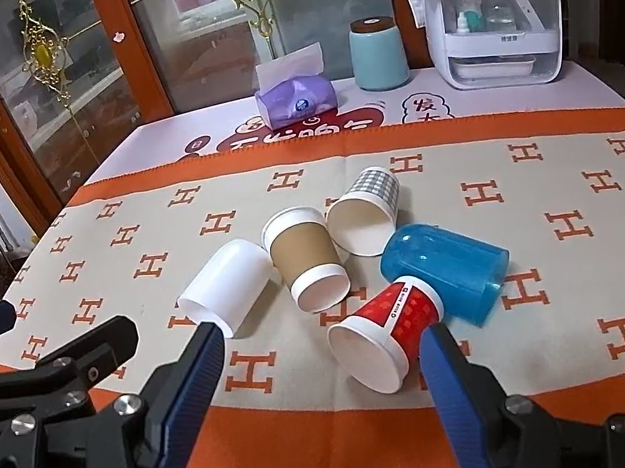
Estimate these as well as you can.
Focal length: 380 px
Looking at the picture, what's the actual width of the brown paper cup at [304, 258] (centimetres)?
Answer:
5.7 centimetres
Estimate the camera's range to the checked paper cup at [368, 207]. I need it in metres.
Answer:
0.375 metres
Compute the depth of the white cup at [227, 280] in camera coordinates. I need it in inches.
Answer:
14.0 inches
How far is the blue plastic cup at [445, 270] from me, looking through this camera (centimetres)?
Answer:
30.4 centimetres
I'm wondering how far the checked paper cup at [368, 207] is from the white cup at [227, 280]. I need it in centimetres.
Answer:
15.4 centimetres
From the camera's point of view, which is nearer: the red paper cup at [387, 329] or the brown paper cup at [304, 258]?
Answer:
the red paper cup
